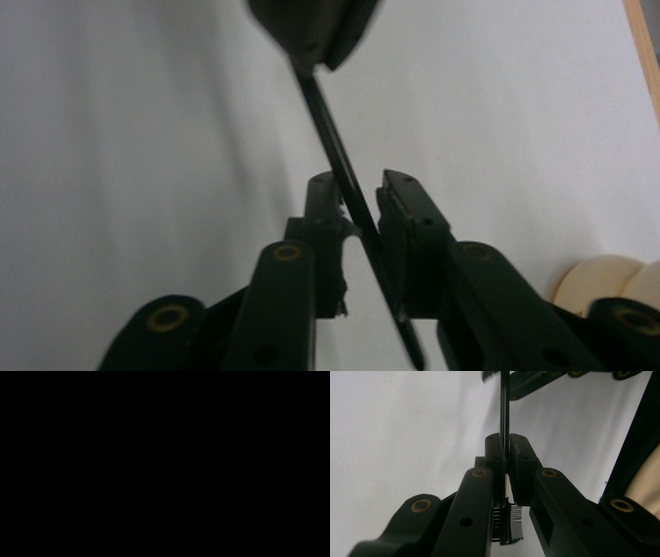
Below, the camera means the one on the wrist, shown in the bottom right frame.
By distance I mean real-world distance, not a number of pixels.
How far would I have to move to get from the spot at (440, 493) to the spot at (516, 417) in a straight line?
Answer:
Straight line: 10.4 cm.
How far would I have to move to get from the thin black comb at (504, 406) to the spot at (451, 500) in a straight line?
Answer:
Straight line: 6.6 cm.
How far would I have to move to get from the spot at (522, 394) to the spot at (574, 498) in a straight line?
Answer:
Straight line: 7.9 cm.
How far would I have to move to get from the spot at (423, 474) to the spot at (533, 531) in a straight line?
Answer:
Straight line: 12.7 cm.
